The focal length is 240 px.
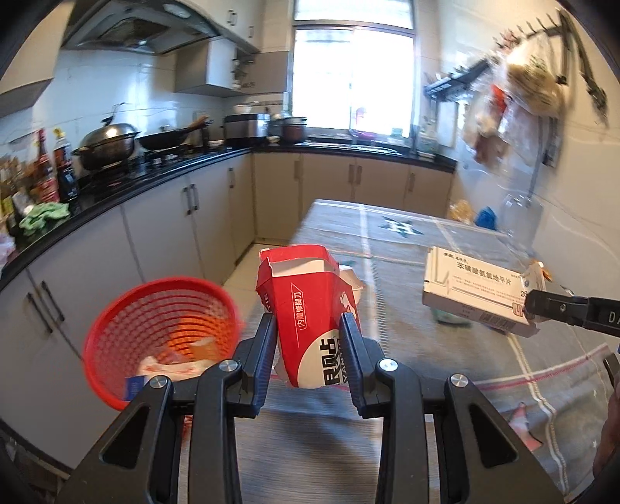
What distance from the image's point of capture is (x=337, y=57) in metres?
1.563

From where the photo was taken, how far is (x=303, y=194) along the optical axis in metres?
1.644

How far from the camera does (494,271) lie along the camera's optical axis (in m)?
0.159

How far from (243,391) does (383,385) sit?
1.81 inches

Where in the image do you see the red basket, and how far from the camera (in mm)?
[163, 330], 307 mm

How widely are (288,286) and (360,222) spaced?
424 mm

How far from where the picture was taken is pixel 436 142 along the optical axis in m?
1.585

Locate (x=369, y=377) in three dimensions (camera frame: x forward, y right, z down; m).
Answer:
(0.071, 0.021, 0.040)

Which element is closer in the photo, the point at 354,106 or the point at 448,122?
the point at 448,122

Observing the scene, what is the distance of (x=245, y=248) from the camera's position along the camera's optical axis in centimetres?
172.3

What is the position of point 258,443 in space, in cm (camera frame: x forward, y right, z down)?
(13.8, -3.8, 14.1)

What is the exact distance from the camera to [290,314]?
0.120m

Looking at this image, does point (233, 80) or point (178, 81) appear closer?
point (178, 81)

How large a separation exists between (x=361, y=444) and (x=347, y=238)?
14.14 inches

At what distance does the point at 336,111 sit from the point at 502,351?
2167 millimetres

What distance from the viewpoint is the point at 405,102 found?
5.458 ft

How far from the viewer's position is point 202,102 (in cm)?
153.6

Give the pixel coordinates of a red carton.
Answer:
[310, 310]

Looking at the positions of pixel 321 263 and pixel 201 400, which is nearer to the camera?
pixel 201 400
